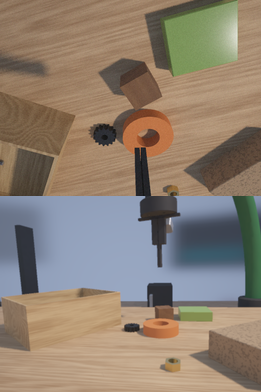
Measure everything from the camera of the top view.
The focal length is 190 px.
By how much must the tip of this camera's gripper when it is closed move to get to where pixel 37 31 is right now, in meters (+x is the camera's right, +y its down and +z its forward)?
(-0.110, -0.114, 0.082)

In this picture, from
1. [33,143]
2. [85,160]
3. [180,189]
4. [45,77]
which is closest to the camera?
[33,143]

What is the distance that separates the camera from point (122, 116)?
26.7 centimetres

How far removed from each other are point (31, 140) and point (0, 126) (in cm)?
3.6

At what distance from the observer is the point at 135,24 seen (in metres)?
0.211

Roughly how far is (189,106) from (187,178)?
0.145 m

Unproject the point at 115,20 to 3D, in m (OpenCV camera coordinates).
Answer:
(-0.016, -0.085, 0.208)

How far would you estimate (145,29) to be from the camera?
21.4 cm

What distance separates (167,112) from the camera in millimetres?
266

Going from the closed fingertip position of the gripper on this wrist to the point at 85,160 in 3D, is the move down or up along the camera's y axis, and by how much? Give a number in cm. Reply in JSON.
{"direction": "down", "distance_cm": 6.0}

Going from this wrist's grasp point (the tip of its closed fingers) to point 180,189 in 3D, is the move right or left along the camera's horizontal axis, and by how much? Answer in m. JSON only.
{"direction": "right", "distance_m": 0.084}

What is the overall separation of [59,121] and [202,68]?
184 mm

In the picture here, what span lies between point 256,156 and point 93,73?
0.819 ft

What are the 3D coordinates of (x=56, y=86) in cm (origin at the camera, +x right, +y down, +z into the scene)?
(-9.5, -1.4, 24.4)

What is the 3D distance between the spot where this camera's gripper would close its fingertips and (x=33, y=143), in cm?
12.7

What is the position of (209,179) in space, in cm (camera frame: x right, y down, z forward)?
(12.4, 12.7, 29.7)

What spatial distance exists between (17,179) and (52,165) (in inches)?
6.51

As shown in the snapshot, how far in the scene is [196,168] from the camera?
1.050ft

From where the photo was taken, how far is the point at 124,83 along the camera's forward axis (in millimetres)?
210

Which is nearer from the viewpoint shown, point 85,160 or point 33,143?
point 33,143

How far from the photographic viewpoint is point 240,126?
28.1 cm

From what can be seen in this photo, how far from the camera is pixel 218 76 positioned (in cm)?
24.3

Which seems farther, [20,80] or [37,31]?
[20,80]

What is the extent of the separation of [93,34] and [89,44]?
1.2cm

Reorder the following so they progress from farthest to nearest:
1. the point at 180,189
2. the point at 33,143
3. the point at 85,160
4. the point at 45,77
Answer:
the point at 180,189 > the point at 85,160 > the point at 45,77 > the point at 33,143

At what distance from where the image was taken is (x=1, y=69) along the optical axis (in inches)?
9.11

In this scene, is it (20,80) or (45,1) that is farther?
(20,80)
